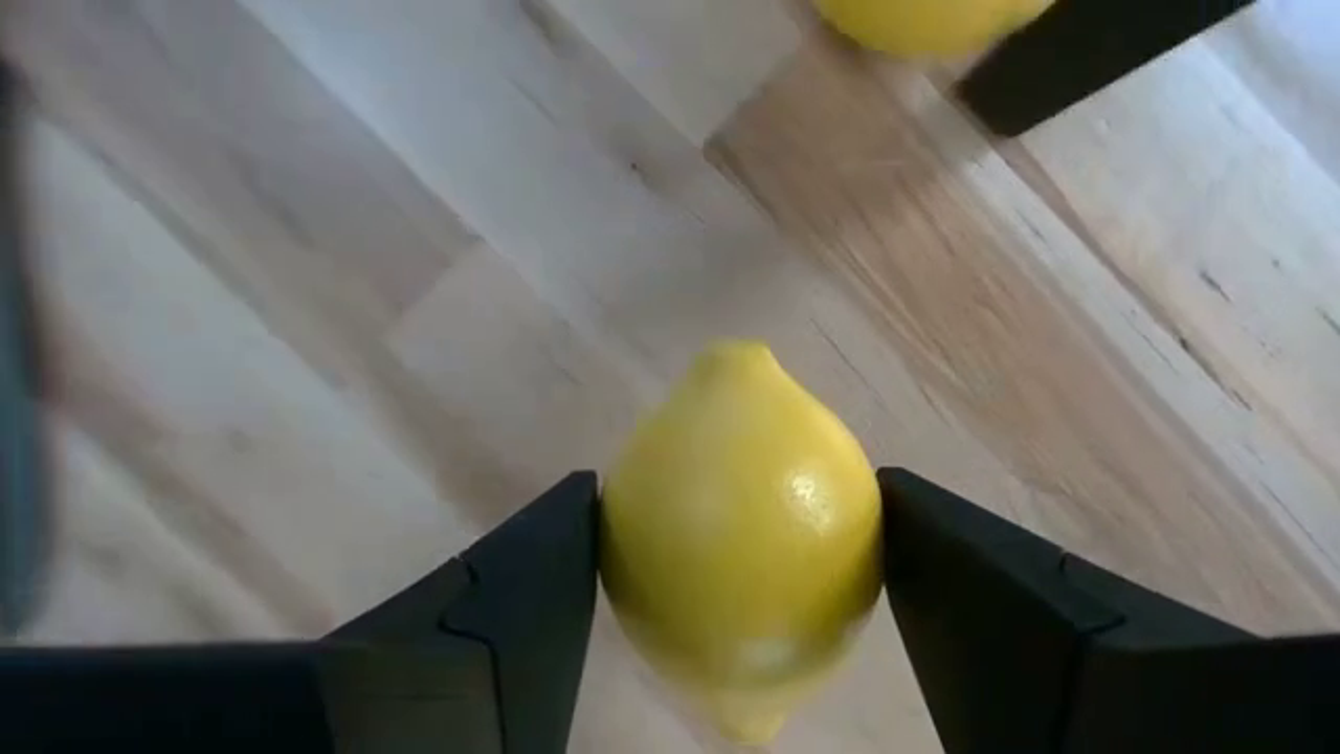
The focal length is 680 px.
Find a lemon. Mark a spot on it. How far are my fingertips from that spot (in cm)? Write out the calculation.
Where the fingertips would meet: pixel (751, 496), depth ≈ 10.9 cm
Lemon: pixel (738, 533), depth ≈ 9.2 cm
Ahead = object depth − fingertip depth = 9.2 − 10.9 = -1.7 cm
Right of the fingertips ≈ -0.3 cm
Down from the fingertips ≈ 0.2 cm
Distance = √(ahead² + right² + down²) = √((-1.7)² + (-0.3)² + 0.2²) = 1.7 cm
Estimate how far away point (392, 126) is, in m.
0.14
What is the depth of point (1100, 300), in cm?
14.3
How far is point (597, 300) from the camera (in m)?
0.14
